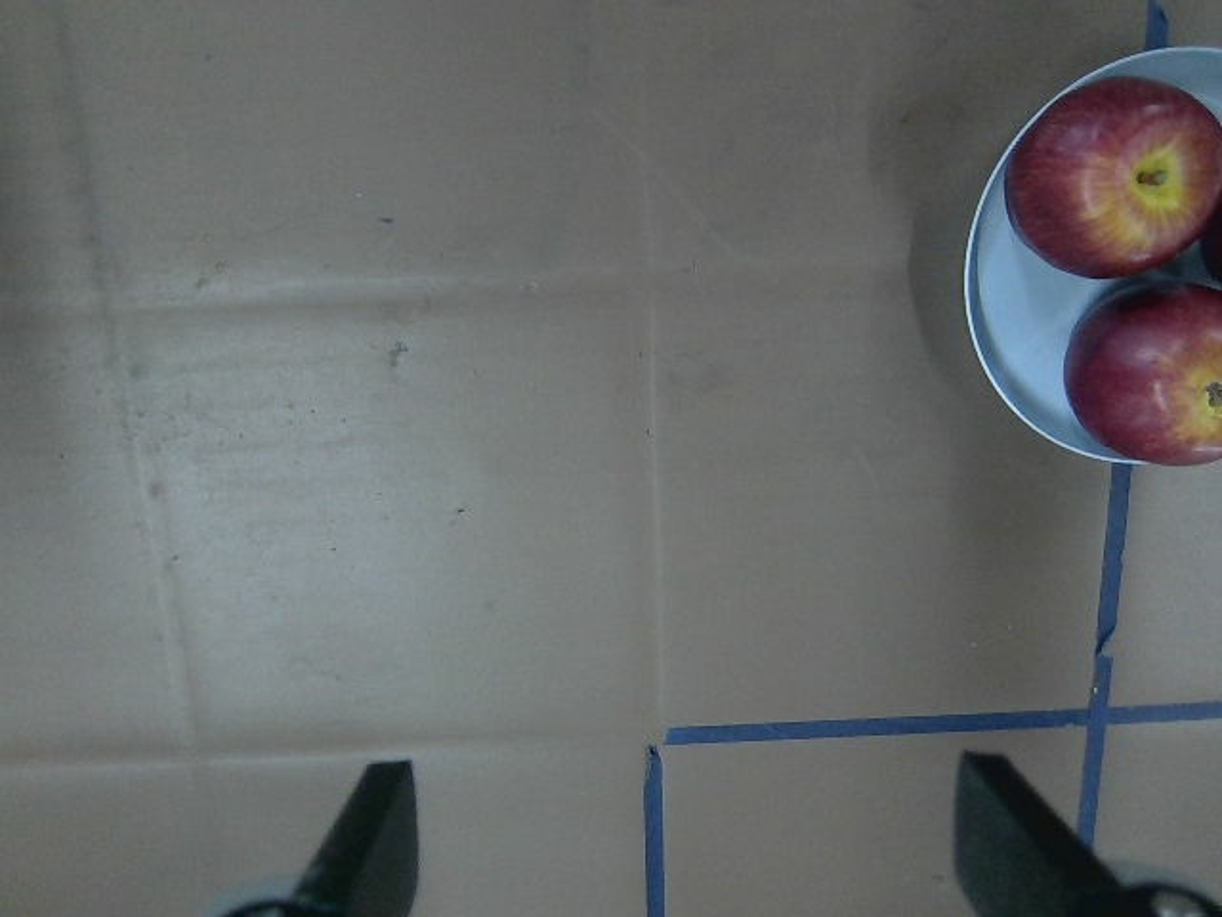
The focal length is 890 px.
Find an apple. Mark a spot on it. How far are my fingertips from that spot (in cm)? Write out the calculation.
Where the fingertips would meet: pixel (680, 780), depth ≈ 16.0 cm
Apple: pixel (1114, 176), depth ≈ 33.3 cm
Ahead = object depth - fingertip depth = 33.3 - 16.0 = 17.3 cm
Right of the fingertips ≈ 17.7 cm
Down from the fingertips ≈ -16.5 cm
Straight-line distance = √(ahead² + right² + down²) = √(17.3² + 17.7² + (-16.5)²) = 29.7 cm
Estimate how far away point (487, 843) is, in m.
0.475
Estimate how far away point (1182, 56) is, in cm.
37.0
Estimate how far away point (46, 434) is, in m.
0.421
